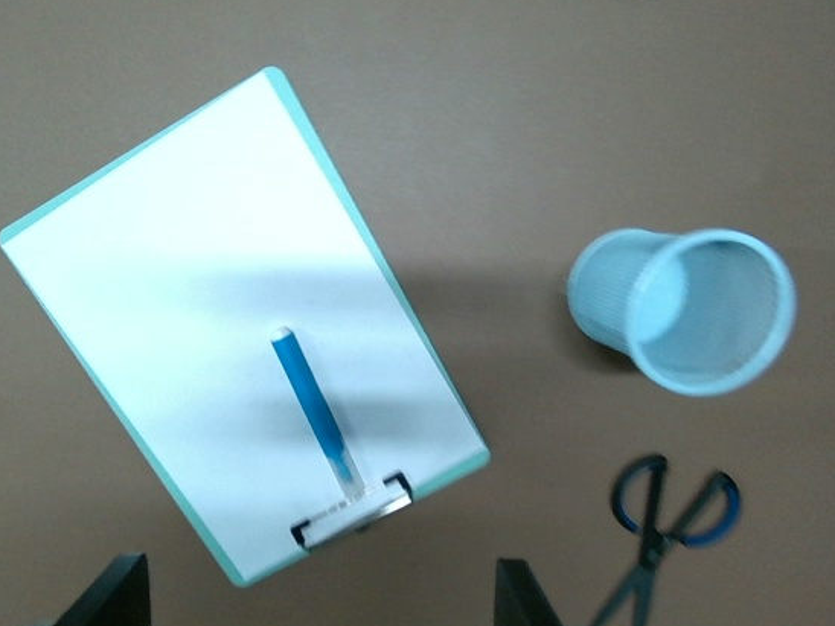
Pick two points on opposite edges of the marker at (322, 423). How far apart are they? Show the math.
True size ≈ 13.5 cm
Endpoints: (279, 332), (357, 495)
Size in the image = √((357 - 279)² + (495 - 332)²) = 181 px
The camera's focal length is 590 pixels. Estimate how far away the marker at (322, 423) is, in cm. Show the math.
Depth = focal length · true size / size in the image = 590 · 13.5 / 181 = 44.0 cm
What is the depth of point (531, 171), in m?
0.390
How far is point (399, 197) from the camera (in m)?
0.393
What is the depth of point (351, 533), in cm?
44.9
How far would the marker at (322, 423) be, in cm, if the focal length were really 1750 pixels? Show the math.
Depth = focal length · true size / size in the image = 1750 · 13.5 / 181 = 130.5 cm
